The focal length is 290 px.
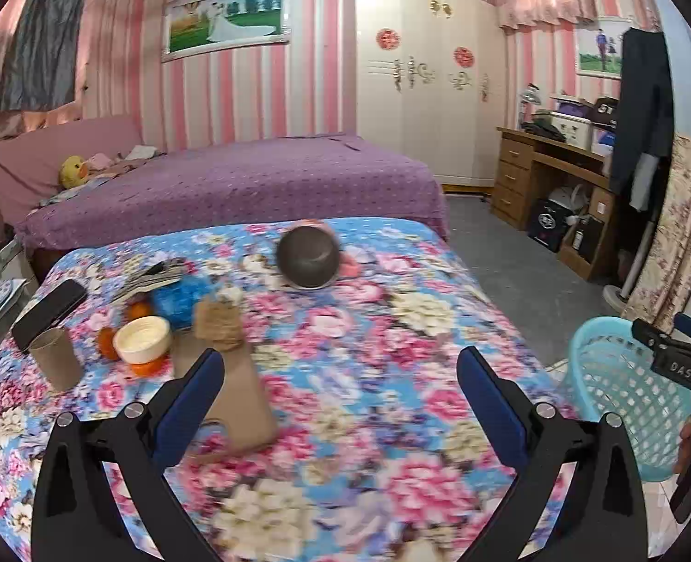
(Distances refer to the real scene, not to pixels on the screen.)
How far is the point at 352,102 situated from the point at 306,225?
7.702 feet

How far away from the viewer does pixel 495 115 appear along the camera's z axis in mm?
2185

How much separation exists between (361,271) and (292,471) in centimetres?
25.4

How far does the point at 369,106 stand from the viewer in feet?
6.59

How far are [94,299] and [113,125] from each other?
8.649 ft

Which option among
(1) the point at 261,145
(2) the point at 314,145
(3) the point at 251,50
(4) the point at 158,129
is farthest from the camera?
(4) the point at 158,129

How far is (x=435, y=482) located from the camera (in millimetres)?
149

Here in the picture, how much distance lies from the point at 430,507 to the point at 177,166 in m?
1.70

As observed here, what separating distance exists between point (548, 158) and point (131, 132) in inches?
141.87

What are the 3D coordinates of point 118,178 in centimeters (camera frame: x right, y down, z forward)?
(-141.5, -62.6, 128.1)

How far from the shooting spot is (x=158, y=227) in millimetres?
881

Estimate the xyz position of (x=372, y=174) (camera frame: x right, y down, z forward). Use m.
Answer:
(0.100, -0.382, 0.979)

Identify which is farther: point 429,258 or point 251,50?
point 251,50

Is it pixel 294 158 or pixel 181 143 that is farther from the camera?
pixel 181 143

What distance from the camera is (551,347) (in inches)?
34.57

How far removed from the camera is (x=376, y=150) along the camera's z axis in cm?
134.6

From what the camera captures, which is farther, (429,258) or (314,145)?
(314,145)

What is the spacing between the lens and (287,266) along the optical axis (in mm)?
335

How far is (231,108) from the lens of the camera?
2.27m

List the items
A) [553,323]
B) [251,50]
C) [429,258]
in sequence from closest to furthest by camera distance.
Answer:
[429,258], [553,323], [251,50]

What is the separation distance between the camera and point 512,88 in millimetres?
2017

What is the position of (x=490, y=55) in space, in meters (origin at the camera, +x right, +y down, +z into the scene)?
(1.430, -2.164, 1.849)

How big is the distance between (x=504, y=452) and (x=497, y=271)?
1.50 m
